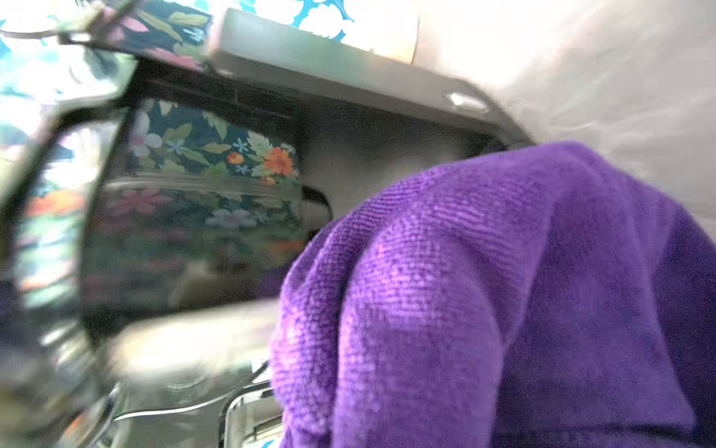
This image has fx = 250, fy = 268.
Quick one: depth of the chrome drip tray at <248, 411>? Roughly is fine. 27 centimeters
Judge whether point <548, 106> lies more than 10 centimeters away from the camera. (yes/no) yes
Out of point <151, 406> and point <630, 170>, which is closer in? point <630, 170>
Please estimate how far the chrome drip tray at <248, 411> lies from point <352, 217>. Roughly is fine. 32 centimeters
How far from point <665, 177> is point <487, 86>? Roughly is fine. 13 centimeters
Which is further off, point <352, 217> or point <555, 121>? point <555, 121>
